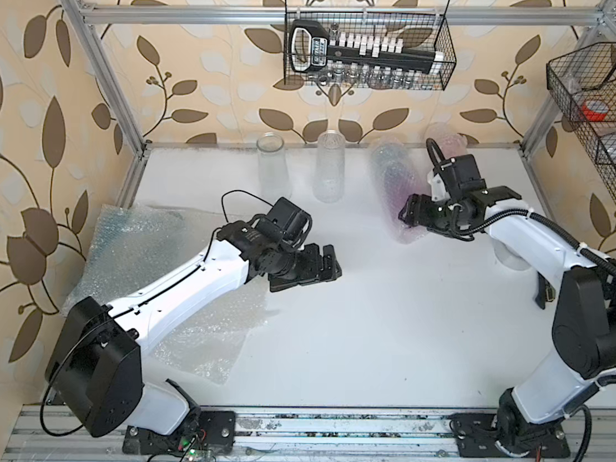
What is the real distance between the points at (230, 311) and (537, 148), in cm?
100.6
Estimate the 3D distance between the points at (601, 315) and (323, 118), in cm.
85.7
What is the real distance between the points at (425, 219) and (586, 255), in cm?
34.3
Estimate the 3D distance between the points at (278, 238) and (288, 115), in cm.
62.2
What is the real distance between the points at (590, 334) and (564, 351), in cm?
5.5
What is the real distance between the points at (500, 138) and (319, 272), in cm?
83.7
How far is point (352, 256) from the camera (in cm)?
103.8
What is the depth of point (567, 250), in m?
0.520
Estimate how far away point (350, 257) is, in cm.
103.2
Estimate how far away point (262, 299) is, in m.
0.916
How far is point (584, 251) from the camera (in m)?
0.504
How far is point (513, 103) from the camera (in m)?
1.146
